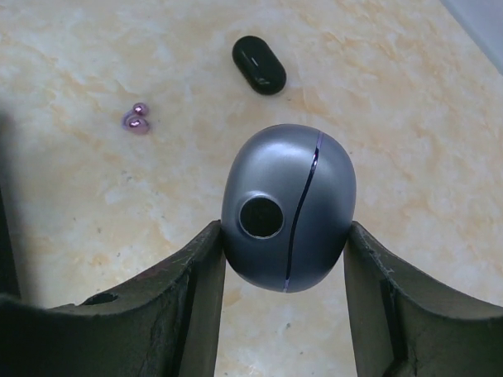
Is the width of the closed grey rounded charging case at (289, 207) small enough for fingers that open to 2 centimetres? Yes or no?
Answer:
no
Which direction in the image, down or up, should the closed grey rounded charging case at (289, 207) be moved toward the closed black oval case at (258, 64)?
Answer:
up
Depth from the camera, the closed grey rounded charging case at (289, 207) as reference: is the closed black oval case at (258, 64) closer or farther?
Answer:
farther
